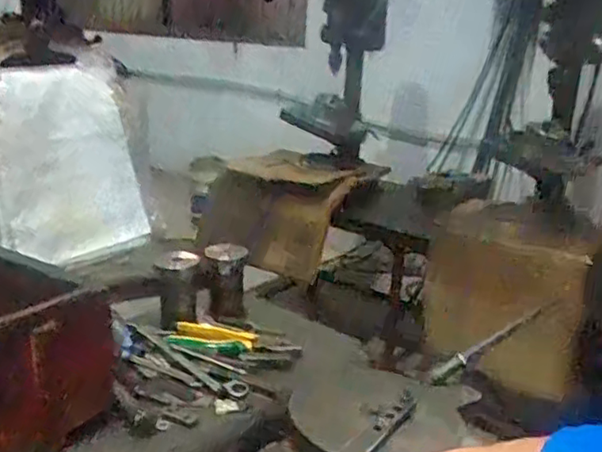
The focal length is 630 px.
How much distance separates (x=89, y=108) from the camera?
94.0cm

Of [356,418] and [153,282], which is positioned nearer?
[356,418]

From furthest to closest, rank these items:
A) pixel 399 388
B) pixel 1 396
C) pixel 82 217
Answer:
pixel 82 217 → pixel 399 388 → pixel 1 396

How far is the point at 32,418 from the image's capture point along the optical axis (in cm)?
67.6

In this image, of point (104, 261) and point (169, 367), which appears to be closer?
point (169, 367)

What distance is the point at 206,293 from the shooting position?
96.8 cm

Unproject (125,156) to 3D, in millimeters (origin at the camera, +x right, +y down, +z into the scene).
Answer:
(-271, -107, 979)

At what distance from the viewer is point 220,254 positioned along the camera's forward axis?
973mm

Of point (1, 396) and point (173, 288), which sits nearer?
point (1, 396)

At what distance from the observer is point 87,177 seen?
0.957m

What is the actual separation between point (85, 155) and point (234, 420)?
18.17 inches

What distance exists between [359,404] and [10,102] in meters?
0.617

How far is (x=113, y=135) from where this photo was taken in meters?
0.969

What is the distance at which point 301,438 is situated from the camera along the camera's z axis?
680 millimetres

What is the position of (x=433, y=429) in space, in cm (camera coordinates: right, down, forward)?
(15.5, 23.7, 74.0)

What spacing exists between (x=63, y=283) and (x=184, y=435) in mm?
399

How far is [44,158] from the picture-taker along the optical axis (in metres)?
0.926

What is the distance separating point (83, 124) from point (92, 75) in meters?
0.073

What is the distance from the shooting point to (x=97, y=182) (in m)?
0.966

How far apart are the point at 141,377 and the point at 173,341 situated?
0.300 feet

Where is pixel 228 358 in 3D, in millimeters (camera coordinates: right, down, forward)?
(-99, 180, 868)

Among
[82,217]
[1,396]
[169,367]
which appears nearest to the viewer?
[1,396]

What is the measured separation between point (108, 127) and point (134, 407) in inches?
17.13
